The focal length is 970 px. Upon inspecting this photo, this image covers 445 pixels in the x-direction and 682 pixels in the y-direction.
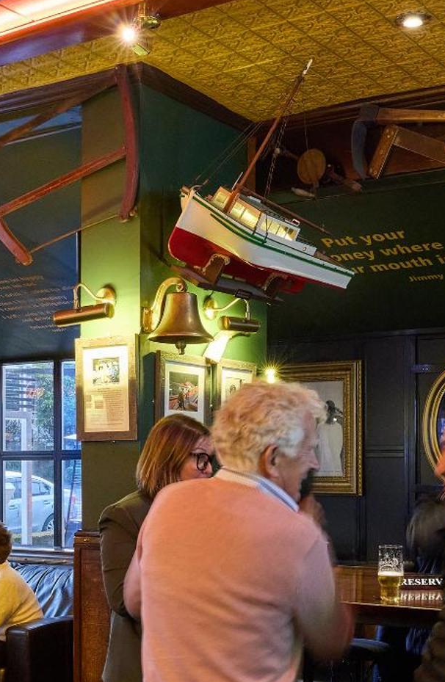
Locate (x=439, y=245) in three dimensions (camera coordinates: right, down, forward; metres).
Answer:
(1.33, -0.57, 6.00)

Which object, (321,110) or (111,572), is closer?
(111,572)

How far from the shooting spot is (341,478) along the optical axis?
267 inches

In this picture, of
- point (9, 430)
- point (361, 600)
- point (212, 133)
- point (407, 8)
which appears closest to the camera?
point (361, 600)

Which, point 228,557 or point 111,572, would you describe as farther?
point 111,572

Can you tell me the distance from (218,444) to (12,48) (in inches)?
82.0

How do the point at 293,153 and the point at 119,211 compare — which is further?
the point at 293,153

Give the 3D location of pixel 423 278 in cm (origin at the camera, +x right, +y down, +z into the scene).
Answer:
(129, -39, 627)

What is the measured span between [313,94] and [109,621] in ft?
7.94

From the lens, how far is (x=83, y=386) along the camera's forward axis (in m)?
3.91

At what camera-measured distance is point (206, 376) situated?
13.5 feet

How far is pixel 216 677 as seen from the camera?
2112mm

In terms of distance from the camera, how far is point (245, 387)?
2.40 meters

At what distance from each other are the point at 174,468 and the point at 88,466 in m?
0.97

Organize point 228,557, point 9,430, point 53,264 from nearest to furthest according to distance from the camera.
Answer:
point 228,557 → point 53,264 → point 9,430

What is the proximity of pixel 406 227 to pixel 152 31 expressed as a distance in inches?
111

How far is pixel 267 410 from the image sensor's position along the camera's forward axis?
2.30 metres

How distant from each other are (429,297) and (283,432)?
4307 millimetres

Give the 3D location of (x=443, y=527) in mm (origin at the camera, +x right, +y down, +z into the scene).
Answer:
(664, 560, 2859)

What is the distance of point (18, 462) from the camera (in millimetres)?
7798

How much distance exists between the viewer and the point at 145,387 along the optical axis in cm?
376

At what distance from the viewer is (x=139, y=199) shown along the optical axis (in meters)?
3.84

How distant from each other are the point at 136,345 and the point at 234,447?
156 cm
